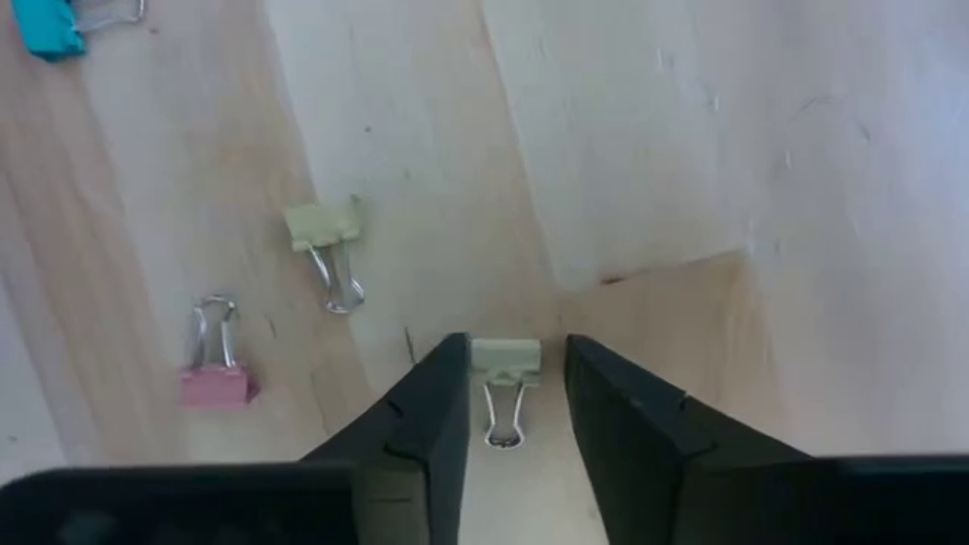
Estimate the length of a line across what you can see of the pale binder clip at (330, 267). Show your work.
Physical size ≈ 2.3 cm
Edge pixels: (321, 207), (338, 311)
Size in pixels = sqrt((338 - 321)^2 + (311 - 207)^2) = 105 px
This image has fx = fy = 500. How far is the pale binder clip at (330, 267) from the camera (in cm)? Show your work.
Depth = focal length * physical size / size in pixels = 500 * 2.3 / 105 = 11.0 cm
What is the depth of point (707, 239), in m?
0.103
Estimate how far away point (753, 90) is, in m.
0.101
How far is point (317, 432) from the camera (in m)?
0.110
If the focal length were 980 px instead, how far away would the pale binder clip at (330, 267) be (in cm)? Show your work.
Depth = focal length * physical size / size in pixels = 980 * 2.3 / 105 = 21.5 cm
